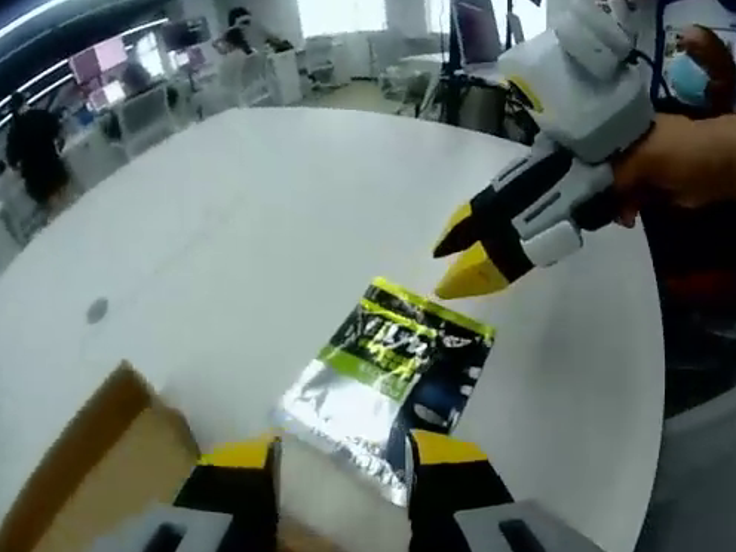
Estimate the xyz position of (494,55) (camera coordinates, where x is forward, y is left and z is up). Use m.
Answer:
(0.694, -0.380, 0.645)

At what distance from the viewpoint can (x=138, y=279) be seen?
31.8 cm

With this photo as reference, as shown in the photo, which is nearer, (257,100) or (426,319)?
(426,319)

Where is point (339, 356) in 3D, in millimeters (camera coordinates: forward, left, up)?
(242, 23, -64)

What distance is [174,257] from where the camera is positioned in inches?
13.47

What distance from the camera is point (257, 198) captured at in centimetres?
42.4

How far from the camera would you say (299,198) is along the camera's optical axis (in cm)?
41.4

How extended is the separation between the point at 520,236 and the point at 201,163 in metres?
0.614

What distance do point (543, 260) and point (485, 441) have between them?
0.130m

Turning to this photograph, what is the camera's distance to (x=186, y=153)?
0.622 meters

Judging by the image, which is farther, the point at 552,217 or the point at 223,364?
the point at 223,364

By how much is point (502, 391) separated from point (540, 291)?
0.401 feet

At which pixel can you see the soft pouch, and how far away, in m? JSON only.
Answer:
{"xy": [392, 371], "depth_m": 0.230}

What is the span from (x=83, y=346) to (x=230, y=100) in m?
2.854

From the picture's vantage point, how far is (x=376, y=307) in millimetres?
275

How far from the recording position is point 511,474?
0.169m

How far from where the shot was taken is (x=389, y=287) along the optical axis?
0.289 metres

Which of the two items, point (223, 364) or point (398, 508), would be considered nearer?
point (398, 508)

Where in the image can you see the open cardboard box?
(80, 493)
